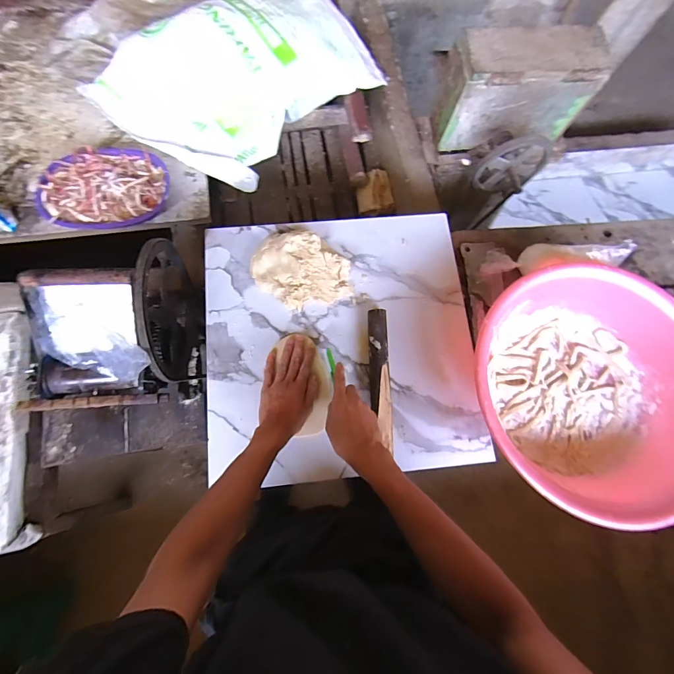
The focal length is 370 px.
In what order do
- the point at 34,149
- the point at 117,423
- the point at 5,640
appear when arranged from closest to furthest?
the point at 117,423 → the point at 34,149 → the point at 5,640

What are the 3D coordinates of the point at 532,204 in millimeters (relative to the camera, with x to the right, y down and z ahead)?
(969, -655, 1822)

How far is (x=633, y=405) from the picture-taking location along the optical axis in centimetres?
70.9

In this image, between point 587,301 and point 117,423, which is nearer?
point 587,301

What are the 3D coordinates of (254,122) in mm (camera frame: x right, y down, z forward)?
(-217, -564, 966)

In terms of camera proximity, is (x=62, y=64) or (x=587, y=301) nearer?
(x=587, y=301)

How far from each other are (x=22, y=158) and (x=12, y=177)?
60mm

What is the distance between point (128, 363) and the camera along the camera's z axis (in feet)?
1.852

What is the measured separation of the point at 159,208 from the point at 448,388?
0.824 meters

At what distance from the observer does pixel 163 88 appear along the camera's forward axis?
0.906m

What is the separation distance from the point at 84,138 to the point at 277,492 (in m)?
1.209

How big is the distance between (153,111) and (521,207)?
1663 millimetres

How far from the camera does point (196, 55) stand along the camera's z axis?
89.1cm

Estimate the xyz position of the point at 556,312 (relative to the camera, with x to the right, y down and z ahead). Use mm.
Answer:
(429, -48, 717)

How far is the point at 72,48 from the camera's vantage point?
1.056 metres

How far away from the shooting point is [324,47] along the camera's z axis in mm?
956

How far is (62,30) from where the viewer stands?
3.509 ft

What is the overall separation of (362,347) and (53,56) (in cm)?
125.2

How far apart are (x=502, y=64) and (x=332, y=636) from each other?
105.8 centimetres

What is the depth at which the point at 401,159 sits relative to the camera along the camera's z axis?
1.085 metres

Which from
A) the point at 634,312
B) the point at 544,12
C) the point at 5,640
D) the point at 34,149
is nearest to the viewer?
the point at 634,312

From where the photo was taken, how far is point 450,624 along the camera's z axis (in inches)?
13.17
